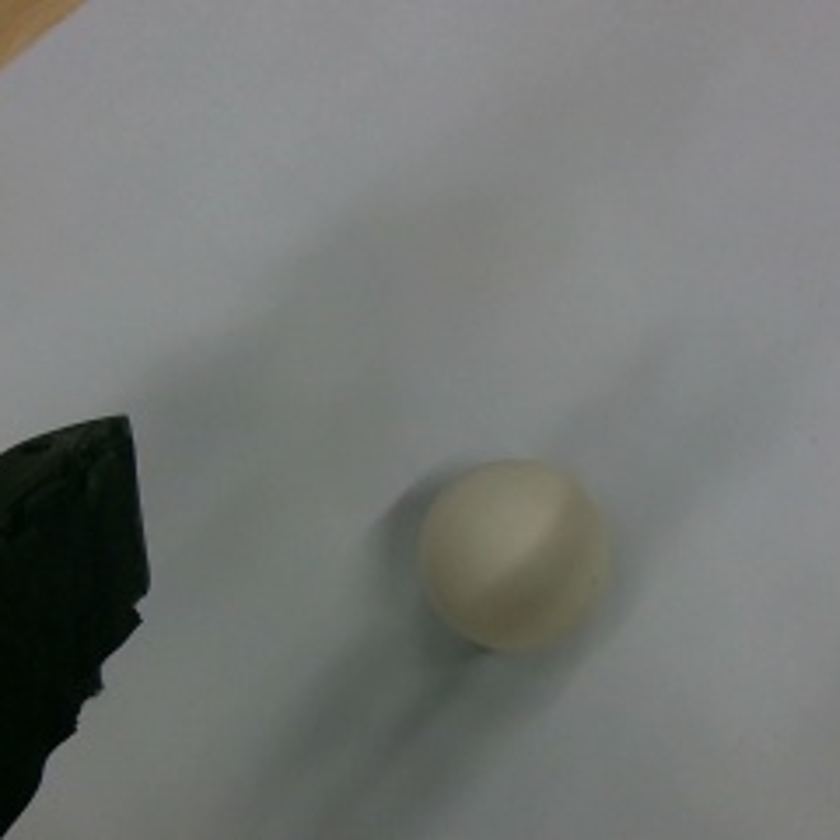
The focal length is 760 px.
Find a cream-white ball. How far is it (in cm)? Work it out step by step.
Pixel: (512, 547)
Endpoints: (421, 556), (607, 556)
Apparent size = 607 - 421 = 186 px
Physical size ≈ 3.8 cm
Distance = focal length × physical size / apparent size = 760 × 3.8 / 186 = 15.5 cm
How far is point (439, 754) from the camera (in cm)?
17.1
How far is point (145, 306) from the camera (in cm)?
20.3
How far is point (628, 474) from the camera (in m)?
0.186
